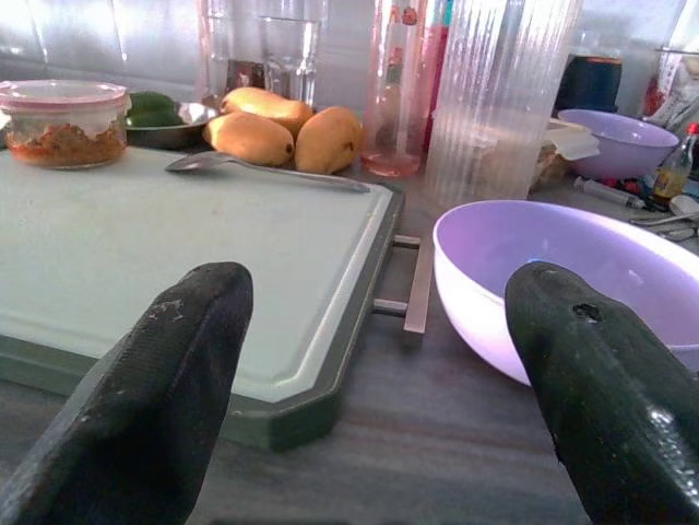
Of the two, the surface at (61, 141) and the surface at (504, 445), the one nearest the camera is the surface at (504, 445).
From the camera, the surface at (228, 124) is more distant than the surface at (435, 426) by 25 cm.
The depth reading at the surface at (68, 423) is 6 cm.
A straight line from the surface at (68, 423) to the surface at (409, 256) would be 28 cm long.
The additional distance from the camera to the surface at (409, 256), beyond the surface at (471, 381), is 10 cm.
